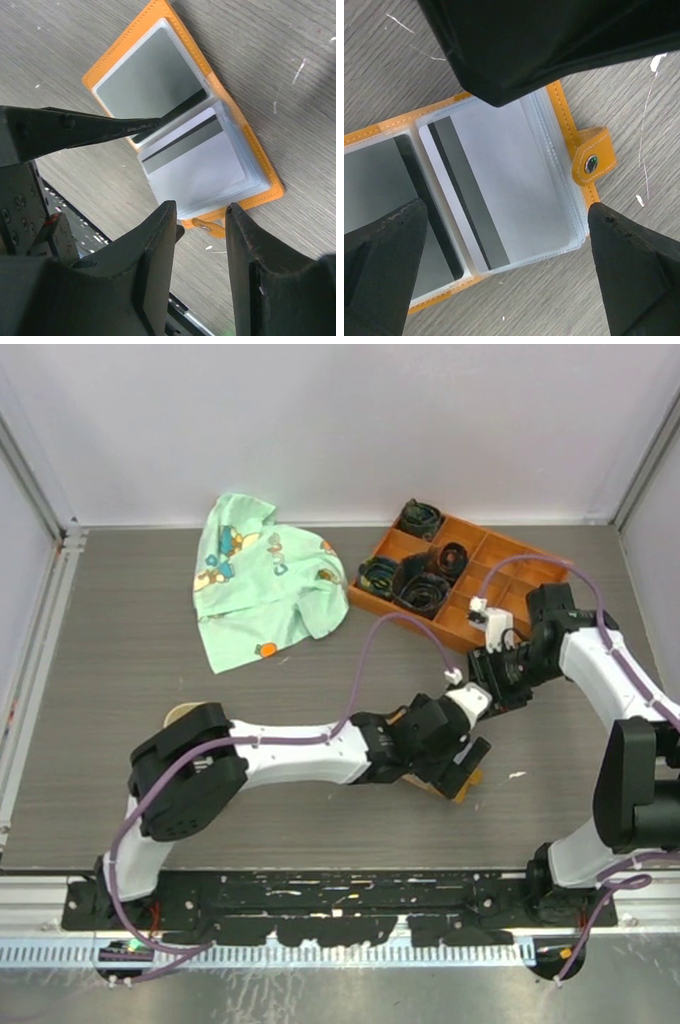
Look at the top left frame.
Along the camera's viewing axis, the spot at pixel 294,219 is 21 cm out.
Comparing how far the spot at pixel 67,174 and the holder @ 269,194 are from the camera, the nearer is the holder @ 269,194.
From the viewpoint of this photo, the spot at pixel 139,185 is 30 cm away.
Comparing the spot at pixel 91,17 with the spot at pixel 15,114, the nearer to the camera is the spot at pixel 15,114.
